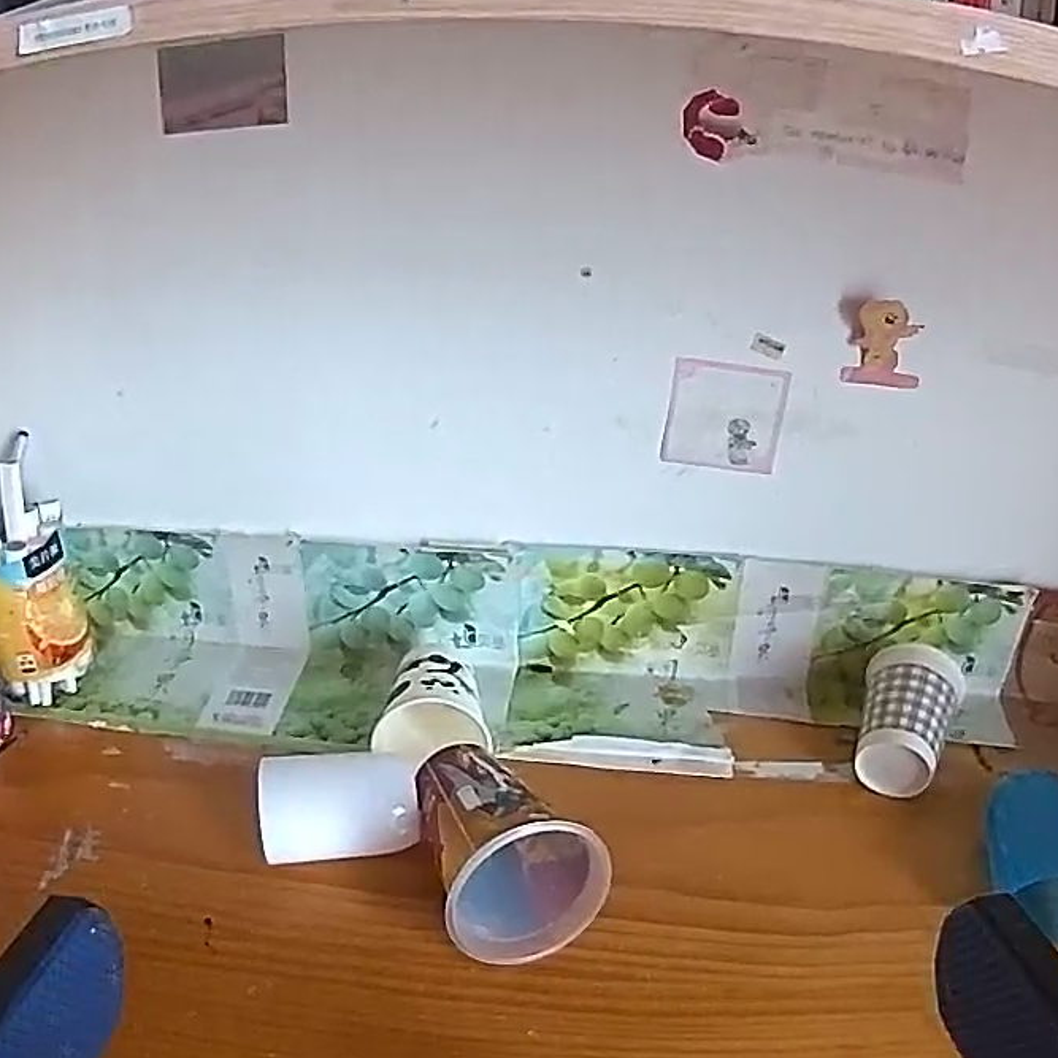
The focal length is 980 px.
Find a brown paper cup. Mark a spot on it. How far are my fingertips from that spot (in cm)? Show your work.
Where the fingertips would meet: pixel (517, 877), depth: about 13.1 cm
Brown paper cup: pixel (530, 877), depth: about 53.1 cm
Ahead = object depth - fingertip depth = 53.1 - 13.1 = 40.0 cm
Right of the fingertips: about 0.6 cm
Down from the fingertips: about 10.7 cm
Distance = sqrt(ahead^2 + right^2 + down^2) = sqrt(40.0^2 + 0.6^2 + 10.7^2) = 41.4 cm
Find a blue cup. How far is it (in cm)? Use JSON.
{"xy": [1041, 849], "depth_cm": 48.7}
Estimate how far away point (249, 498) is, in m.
0.65
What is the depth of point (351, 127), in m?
0.51
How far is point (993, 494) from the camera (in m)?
0.59
